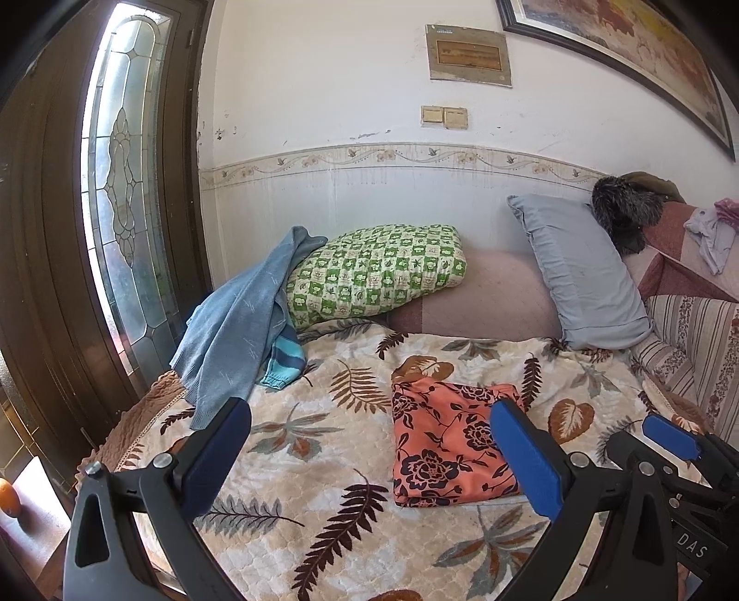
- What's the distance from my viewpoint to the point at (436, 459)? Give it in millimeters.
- Somewhere near 365 millimeters.
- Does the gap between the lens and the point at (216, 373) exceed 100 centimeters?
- no
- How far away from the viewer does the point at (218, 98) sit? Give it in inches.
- Estimated at 35.0 inches.
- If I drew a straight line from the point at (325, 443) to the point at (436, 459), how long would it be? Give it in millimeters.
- It comes to 194 millimeters.
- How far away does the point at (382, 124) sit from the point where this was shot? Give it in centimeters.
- About 88.4 centimeters.
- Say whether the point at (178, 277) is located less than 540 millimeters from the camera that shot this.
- no
